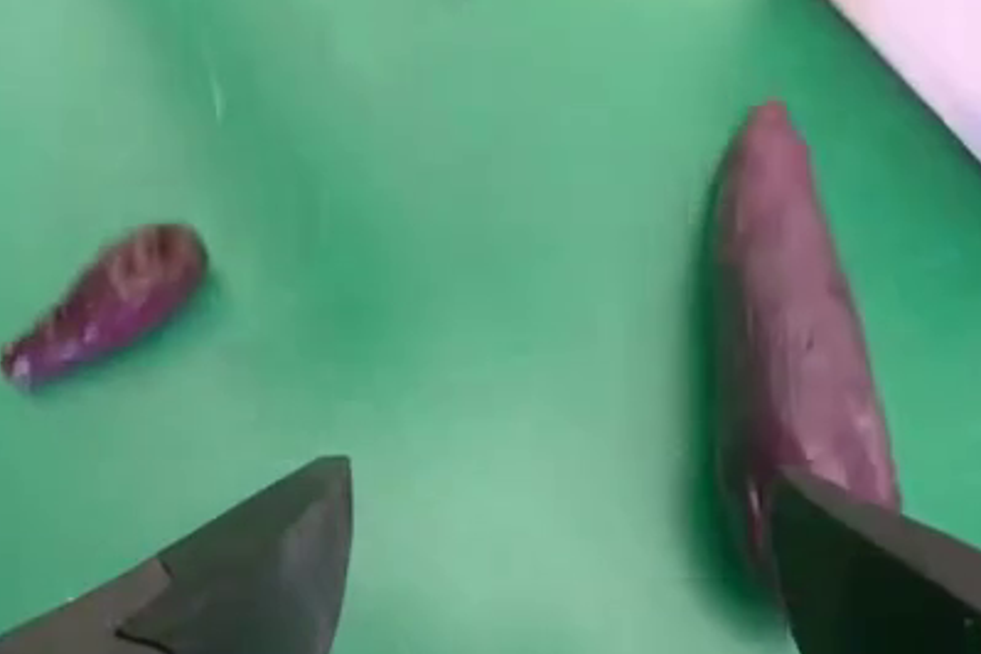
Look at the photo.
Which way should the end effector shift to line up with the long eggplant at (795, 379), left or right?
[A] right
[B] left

A

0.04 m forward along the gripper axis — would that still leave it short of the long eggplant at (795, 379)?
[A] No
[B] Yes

B

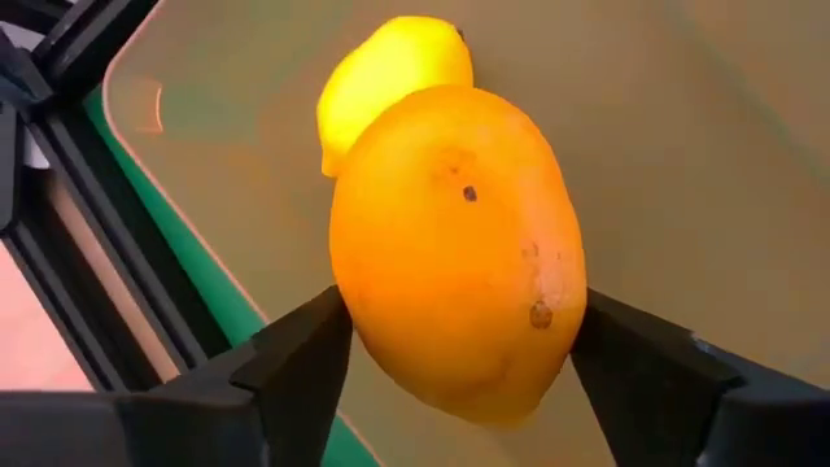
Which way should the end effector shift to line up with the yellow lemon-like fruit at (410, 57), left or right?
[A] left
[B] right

A

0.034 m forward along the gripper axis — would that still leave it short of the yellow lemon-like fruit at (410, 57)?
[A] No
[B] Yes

B

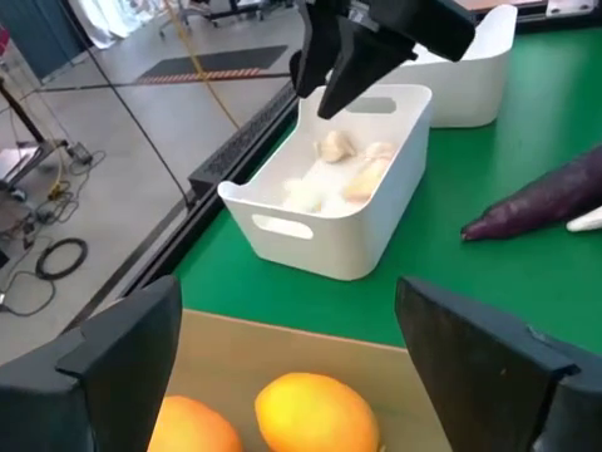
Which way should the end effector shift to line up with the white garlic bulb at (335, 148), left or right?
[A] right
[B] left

A

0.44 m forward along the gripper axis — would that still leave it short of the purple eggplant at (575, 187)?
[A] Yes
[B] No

B

